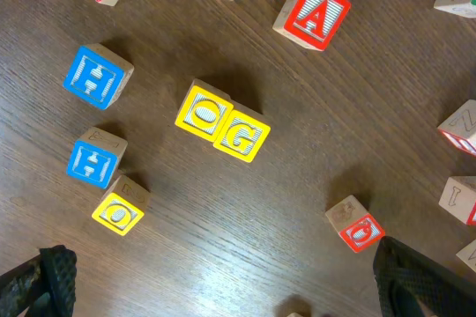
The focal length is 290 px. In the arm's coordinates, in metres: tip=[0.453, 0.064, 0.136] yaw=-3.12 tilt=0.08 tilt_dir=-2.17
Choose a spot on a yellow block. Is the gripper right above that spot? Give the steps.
Yellow block: pixel (244, 133)
Spot straight below the gripper: (207, 144)
Error right in the image: about 0.025 m
Error up in the image: about 0.007 m
Image right, in the arm's axes = (cos(yaw), sin(yaw)) = (cos(-3.12), sin(-3.12)) = (-1.000, -0.022)
Image up, in the arm's axes = (-sin(yaw), cos(yaw)) = (0.022, -1.000)
Move = error right * image right + error up * image up = 0.025 * (-1.000, -0.022) + 0.007 * (0.022, -1.000) = (-0.025, -0.008) m
New position = tip + move = (0.453, 0.064) + (-0.025, -0.008) = (0.428, 0.056) m
Length of the move = sqrt((-0.025)^2 + (-0.008)^2) = 0.026 m
Lined up (within 0.02 m)? 0.026 >= 0.02, so no
